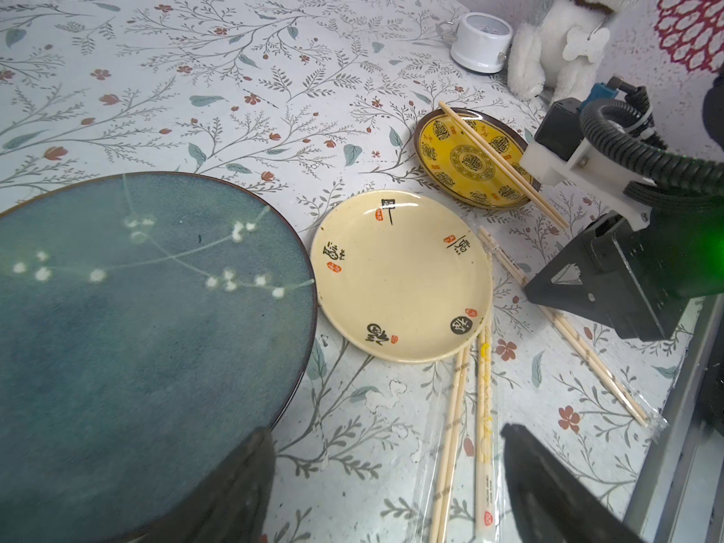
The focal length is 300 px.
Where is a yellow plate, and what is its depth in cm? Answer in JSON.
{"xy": [455, 163], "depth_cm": 34.3}
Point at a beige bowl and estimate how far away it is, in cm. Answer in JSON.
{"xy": [401, 266], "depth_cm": 25.3}
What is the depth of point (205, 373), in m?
0.18
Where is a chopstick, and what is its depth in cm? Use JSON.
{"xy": [522, 183], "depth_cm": 31.7}
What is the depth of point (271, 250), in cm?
22.3
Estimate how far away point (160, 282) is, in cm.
20.5
